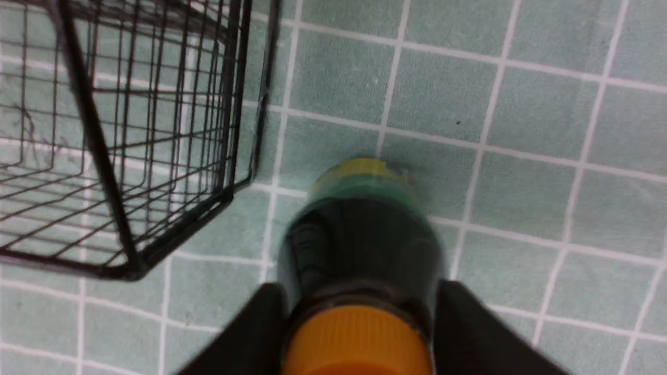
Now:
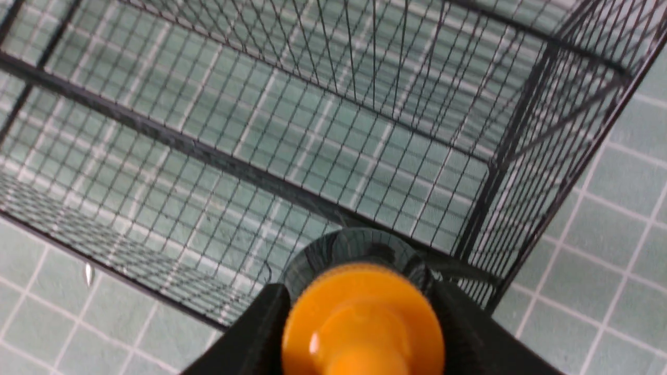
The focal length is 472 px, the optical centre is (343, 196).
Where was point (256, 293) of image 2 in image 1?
[24, 156]
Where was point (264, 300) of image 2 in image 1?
on the gripper
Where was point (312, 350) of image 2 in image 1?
moved
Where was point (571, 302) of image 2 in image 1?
[440, 45]
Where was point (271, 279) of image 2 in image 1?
[36, 131]
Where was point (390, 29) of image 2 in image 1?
out of view
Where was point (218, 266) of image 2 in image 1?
out of view
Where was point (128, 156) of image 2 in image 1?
out of view
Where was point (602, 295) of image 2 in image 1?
[481, 21]
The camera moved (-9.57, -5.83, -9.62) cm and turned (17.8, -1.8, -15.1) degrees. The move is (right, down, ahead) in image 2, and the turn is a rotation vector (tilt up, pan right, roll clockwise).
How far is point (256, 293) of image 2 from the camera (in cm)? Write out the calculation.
Same point in image 1: (24, 156)
Lens distortion: small
Corrected for the turn = (24, 156) rotated by (-17.8, 1.8, 15.1) degrees = (48, 223)
Disparity in x = 48 - 256 = -208 px
Pixels from centre = 48 - 343 = -295 px
Depth = (focal length * move right - pixels from centre * move ahead) / disparity = (472 * (-9.57) - (-295) * (-9.62)) / (-208) = (-4517.04 - 2837.9) / (-208) = -7354.94 / (-208) = 35.4 cm
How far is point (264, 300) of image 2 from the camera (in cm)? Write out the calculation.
Same point in image 1: it moves with the camera, so can't triangulate
Depth ~ 10.5 cm
